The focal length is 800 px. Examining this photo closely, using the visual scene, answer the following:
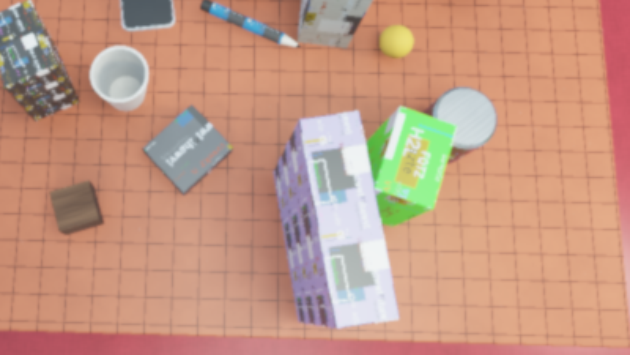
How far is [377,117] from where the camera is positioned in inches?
41.10

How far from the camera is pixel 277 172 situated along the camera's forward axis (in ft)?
3.16

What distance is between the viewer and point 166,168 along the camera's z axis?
3.173 ft

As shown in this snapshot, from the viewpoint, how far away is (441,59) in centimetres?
106.9

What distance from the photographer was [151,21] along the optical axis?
1.02 m

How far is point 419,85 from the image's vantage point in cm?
105.8

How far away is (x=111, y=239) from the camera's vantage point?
3.190ft

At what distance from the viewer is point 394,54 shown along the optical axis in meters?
1.03
